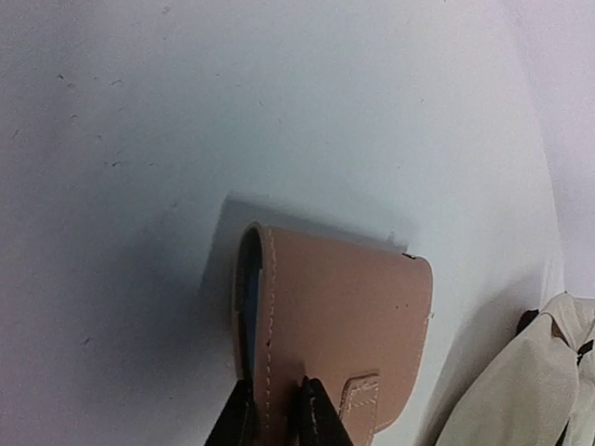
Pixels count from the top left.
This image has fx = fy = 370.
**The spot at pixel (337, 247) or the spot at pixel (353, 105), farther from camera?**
spot at pixel (353, 105)

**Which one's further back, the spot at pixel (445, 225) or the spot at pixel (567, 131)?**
spot at pixel (567, 131)

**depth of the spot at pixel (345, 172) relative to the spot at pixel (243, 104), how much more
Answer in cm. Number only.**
3.4

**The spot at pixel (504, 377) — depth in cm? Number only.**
22.0

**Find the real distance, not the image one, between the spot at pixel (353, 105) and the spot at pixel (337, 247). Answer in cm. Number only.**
7.3

